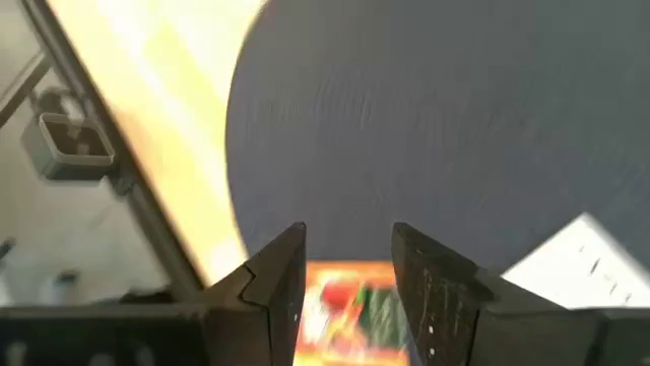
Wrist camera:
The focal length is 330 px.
Query: Which has the lower depth value, the spot at 557,279 or the orange sachet seen at 350,306?
Result: The spot at 557,279
Query: Estimate the distance from the camera to the spot at 421,154.
Result: Approximately 0.202 m
Query: distance from camera to the spot at 385,232?
Result: Approximately 0.208 m
Query: How far from the camera would you say the spot at 184,128 is?
Result: Approximately 0.267 m
Query: I need to know which is nearer the camera, the spot at 533,253 or the spot at 345,315.
Result: The spot at 533,253
